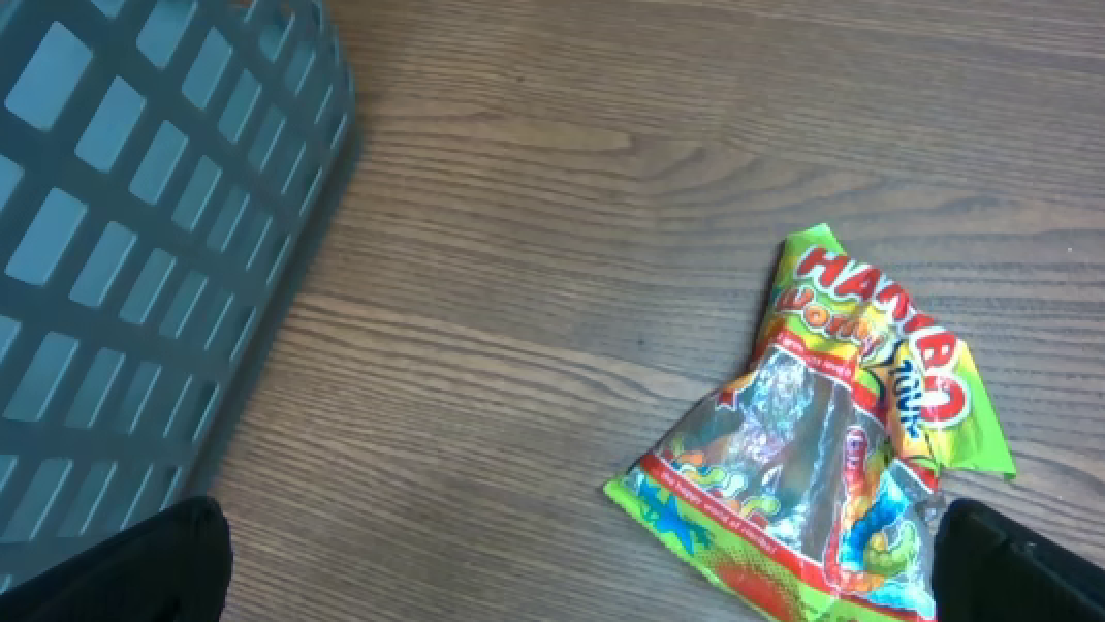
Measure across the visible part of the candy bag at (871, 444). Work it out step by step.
True size ~ 13.4 cm
Endpoints: (754, 604), (952, 335)
Size in the image = sqrt((952 - 754)**2 + (604 - 335)**2) = 334 px
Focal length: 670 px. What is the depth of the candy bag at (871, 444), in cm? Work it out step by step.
Distance from the camera = focal length * true size / size in the image = 670 * 13.4 / 334 = 26.9 cm
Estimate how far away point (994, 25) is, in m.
0.363
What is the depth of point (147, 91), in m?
0.201
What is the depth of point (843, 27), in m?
0.371
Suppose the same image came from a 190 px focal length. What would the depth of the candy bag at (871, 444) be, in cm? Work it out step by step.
Distance from the camera = focal length * true size / size in the image = 190 * 13.4 / 334 = 7.6 cm
